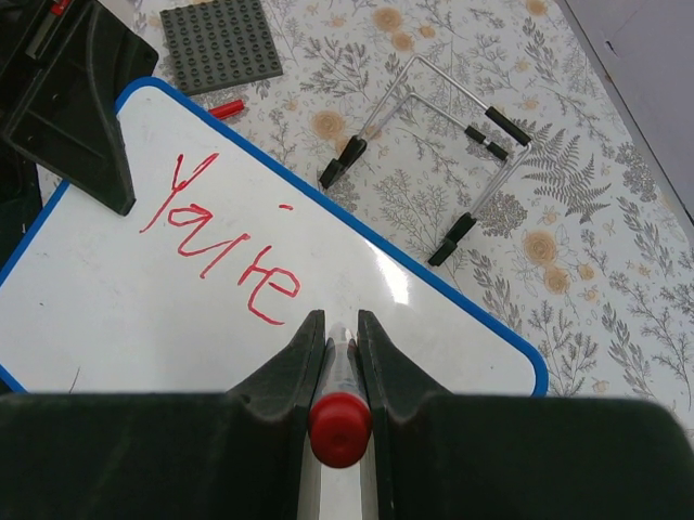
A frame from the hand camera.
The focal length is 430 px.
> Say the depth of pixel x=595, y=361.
Approximately 45.7 centimeters.
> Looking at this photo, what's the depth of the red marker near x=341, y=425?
About 7.2 centimeters from the camera.
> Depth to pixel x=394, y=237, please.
It's about 48.2 centimeters away.
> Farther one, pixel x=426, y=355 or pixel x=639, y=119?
Pixel x=639, y=119 is deeper.
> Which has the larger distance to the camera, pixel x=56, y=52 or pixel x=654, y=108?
The more distant is pixel x=654, y=108.
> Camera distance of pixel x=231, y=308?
Looks like 23.8 centimeters.
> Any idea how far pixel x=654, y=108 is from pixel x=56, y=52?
63.5 centimeters or so.
